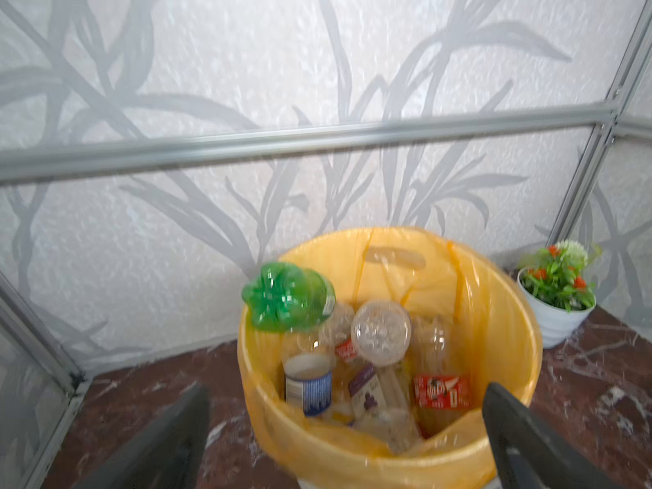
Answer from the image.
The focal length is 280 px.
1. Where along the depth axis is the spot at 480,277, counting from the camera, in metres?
0.291
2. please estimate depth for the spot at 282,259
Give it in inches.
13.0
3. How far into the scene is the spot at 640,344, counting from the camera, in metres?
0.523
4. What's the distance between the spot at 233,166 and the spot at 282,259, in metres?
0.231
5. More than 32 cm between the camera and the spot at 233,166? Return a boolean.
True
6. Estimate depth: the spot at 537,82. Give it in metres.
0.518
